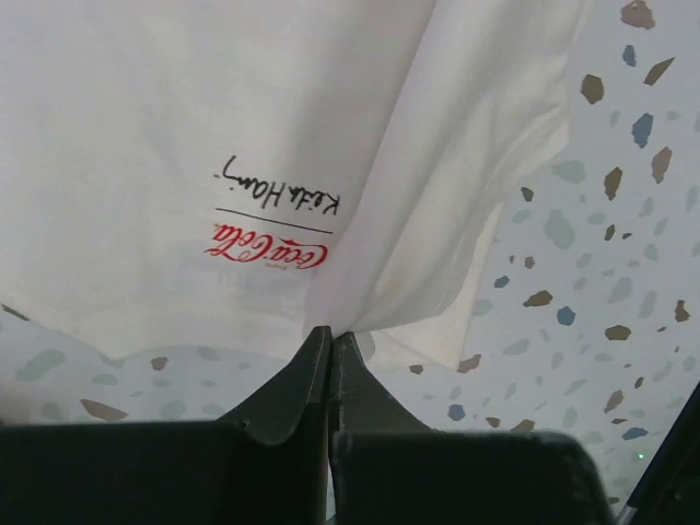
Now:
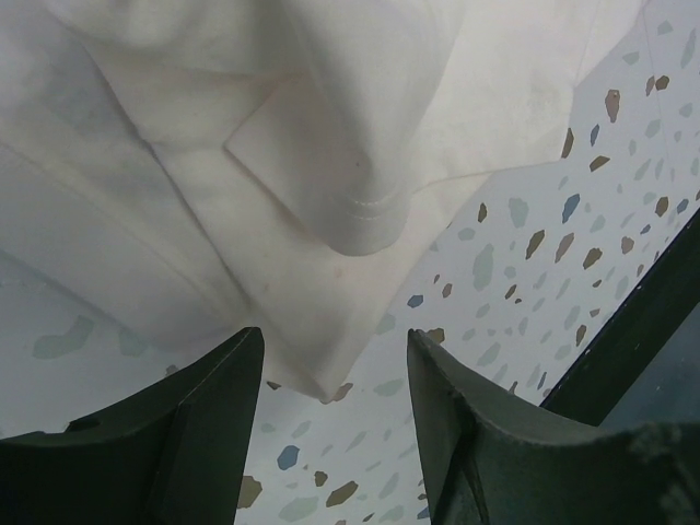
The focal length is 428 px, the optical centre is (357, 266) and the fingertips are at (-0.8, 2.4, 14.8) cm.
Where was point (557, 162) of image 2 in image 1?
[589, 110]
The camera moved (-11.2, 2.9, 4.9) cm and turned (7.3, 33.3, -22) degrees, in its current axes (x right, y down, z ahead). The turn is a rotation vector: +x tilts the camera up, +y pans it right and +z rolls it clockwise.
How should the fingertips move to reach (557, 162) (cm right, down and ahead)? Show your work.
Same point in image 1: (589, 110)
Lens distortion: small
Without the rotation = (589, 110) rotated by (-7.3, -33.3, 22) degrees = (348, 224)
Parallax in x = 348 - 557 = -209 px
Pixels from centre = 348 - 357 = -9 px
Depth = (focal length · move right - pixels from centre · move ahead) / parallax = (428 · (-11.2) - (-9) · 4.9) / (-209) = (-4793.6 - (-44.1)) / (-209) = -4749.5 / (-209) = 22.7 cm
Right of the camera = (x - centre x) · depth / focal length = (557 - 357) · 22.7 / 428 = 10.6 cm
Down from the camera = (y - centre y) · depth / focal length = (162 - 266) · 22.7 / 428 = -5.5 cm
Offset = (right, down, depth) - fingertips = (10.6, -5.5, 22.7) - (-0.8, 2.4, 14.8) = (11.4, -7.9, 7.9) cm
If I closed now, would that point be between the fingertips? no
